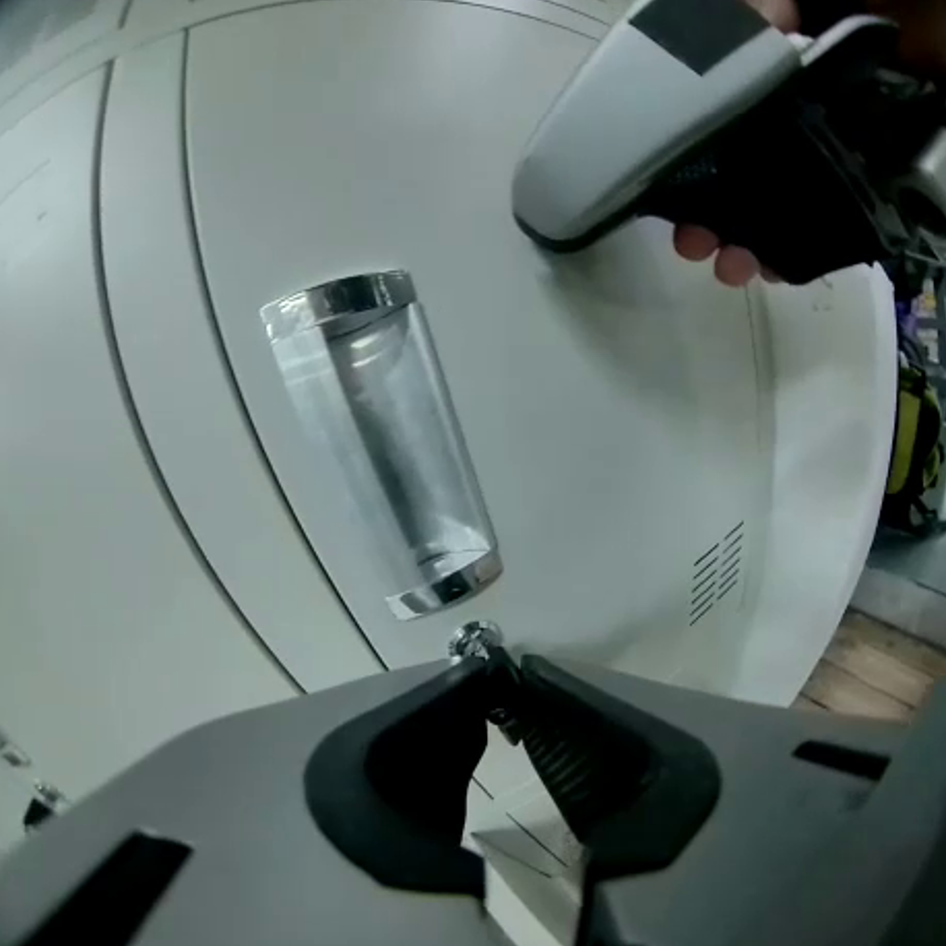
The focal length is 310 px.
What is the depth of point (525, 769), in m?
0.18
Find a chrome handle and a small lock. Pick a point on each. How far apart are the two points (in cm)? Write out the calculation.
Chrome handle: at (381, 440), depth: about 9.5 cm
Small lock: at (474, 645), depth: about 12.8 cm
Difference in the image plane: about 8.5 cm
Depth difference = 12.8 - 9.5 = 3.3 cm
Total distance = sqrt(difference in the image plane^2 + depth difference^2) = sqrt(8.5^2 + 3.3^2) = 9.1 cm
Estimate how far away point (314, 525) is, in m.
0.09
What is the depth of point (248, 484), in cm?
8.1
